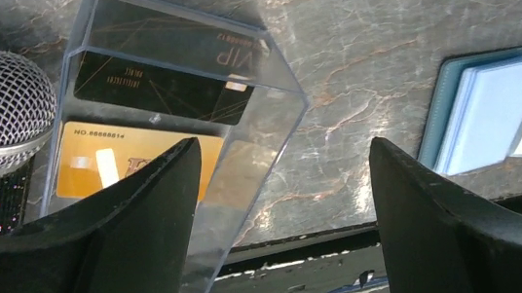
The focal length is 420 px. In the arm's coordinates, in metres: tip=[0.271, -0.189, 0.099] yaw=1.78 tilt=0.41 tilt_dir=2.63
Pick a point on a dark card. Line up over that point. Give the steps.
Dark card: pixel (118, 82)
Where the gripper would land: (241, 48)
Offset right in the image: about -0.061 m
Offset up in the image: about -0.009 m
Image right, in the arm's axes = (cos(yaw), sin(yaw)) = (cos(1.78), sin(1.78)) = (-0.208, 0.978)
Image up, in the arm's axes = (-sin(yaw), cos(yaw)) = (-0.978, -0.208)
Move = offset right * image right + offset up * image up = -0.061 * (-0.208, 0.978) + (-0.009) * (-0.978, -0.208) = (0.021, -0.058) m
Target = tip + move = (0.271, -0.189) + (0.021, -0.058) = (0.292, -0.247) m
Length of the move = sqrt(0.021^2 + (-0.058)^2) = 0.062 m
Lined up before the move (within 0.02 m)? 0.062 >= 0.02, so no
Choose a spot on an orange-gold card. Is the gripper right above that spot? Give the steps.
Orange-gold card: pixel (106, 152)
Where the gripper would land: (241, 48)
Offset right in the image: about -0.079 m
Offset up in the image: about -0.060 m
Image right, in the arm's axes = (cos(yaw), sin(yaw)) = (cos(1.78), sin(1.78)) = (-0.208, 0.978)
Image up, in the arm's axes = (-sin(yaw), cos(yaw)) = (-0.978, -0.208)
Move = offset right * image right + offset up * image up = -0.079 * (-0.208, 0.978) + (-0.060) * (-0.978, -0.208) = (0.075, -0.065) m
Target = tip + move = (0.271, -0.189) + (0.075, -0.065) = (0.346, -0.254) m
Length of the move = sqrt(0.075^2 + (-0.065)^2) = 0.099 m
Lined up (within 0.02 m)? 0.099 >= 0.02, so no
